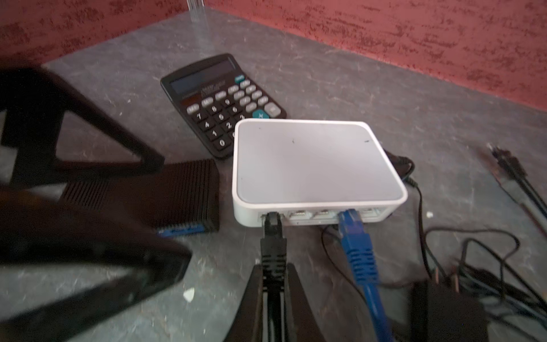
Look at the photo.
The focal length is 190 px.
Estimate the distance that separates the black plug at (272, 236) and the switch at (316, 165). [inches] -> Roughly 2.0 inches.
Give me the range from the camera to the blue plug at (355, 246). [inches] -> Maybe 3.9 inches.
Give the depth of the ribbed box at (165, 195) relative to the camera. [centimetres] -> Close to 18.0 centimetres.
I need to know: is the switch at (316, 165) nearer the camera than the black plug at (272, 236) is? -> No
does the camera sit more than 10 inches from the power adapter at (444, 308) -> No
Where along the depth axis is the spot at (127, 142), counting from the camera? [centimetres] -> 13.2 centimetres, roughly.
